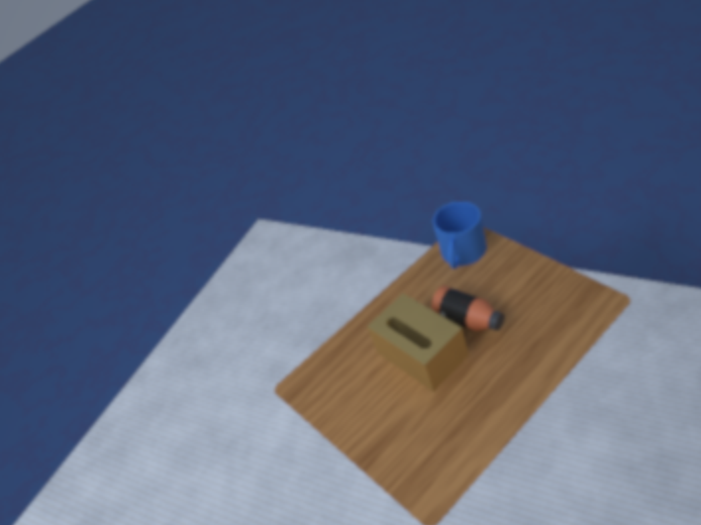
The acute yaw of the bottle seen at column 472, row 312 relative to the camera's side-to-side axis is 38°.
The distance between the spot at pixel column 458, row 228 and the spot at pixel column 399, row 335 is 12in.
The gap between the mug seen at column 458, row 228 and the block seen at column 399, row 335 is 4in.
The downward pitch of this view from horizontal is 42°.
